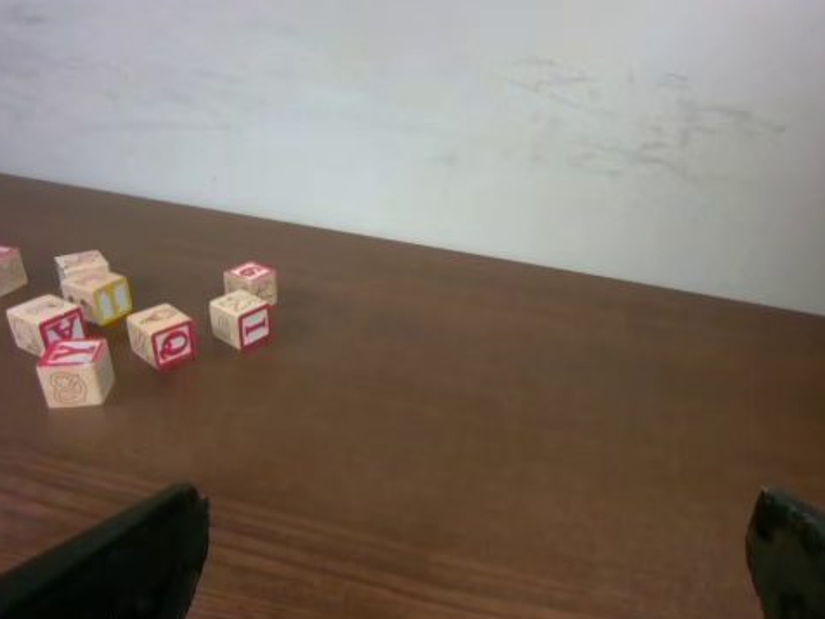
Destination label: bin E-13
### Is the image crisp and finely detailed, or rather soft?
The image is rather soft, with fine details slightly blurred.

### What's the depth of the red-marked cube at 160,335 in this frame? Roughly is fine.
Roughly 37 cm

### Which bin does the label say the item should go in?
Bin E-13

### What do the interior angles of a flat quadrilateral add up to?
The interior angles of a flat quadrilateral add up to 360 degrees.

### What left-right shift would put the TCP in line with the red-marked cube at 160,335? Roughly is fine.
Left: 21 cm

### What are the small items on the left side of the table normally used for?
They are normally used by children for stacking and learning letters.

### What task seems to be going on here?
Picking up or arranging letter blocks

